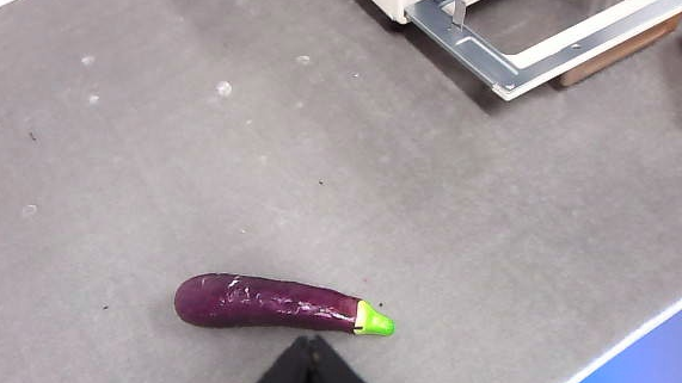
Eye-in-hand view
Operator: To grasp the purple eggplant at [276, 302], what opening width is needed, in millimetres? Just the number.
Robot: 33
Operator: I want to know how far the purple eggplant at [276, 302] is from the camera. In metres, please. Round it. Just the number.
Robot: 0.40
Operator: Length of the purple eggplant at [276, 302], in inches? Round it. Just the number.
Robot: 6
